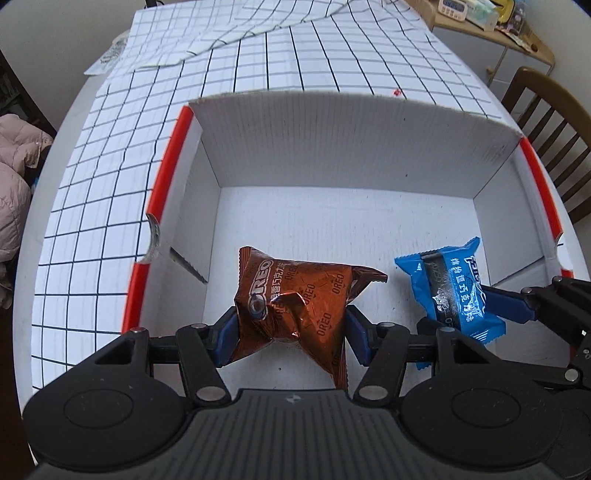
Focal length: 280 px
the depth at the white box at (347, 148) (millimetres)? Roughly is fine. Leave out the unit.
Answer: 217
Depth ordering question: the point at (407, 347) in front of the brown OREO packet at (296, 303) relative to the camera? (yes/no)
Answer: yes
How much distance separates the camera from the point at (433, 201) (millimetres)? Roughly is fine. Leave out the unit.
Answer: 261
